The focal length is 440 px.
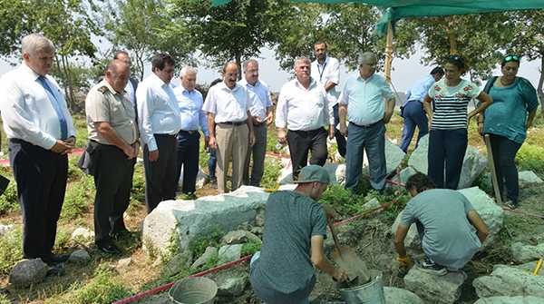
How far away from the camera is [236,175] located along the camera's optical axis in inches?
227

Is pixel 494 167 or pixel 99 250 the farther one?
pixel 494 167

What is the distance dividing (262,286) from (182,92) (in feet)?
13.1

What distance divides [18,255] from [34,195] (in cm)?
71

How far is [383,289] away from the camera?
3.15 m

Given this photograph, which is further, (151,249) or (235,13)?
(235,13)

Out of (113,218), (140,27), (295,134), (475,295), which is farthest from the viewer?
(140,27)

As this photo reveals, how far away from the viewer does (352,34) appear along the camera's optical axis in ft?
82.8

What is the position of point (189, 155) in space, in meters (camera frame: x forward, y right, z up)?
(6.10, -1.14, -0.05)

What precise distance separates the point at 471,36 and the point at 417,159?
1318cm

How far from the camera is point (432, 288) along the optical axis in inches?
124

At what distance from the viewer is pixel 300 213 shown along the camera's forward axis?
8.41ft

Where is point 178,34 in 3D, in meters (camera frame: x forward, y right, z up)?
(21.53, -4.61, 5.75)

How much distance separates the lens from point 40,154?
3.74 m

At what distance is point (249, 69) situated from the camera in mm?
6102

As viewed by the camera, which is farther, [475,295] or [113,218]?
[113,218]

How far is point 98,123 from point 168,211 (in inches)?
40.2

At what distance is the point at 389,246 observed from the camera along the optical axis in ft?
13.3

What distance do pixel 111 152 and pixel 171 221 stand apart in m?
0.89

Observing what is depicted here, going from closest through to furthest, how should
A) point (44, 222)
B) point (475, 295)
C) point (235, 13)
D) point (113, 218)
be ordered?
point (475, 295)
point (44, 222)
point (113, 218)
point (235, 13)

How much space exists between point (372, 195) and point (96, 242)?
10.4 ft

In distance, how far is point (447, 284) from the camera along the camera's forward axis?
3139mm

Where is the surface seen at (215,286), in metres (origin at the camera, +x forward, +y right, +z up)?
(3.12, -0.40, -0.96)
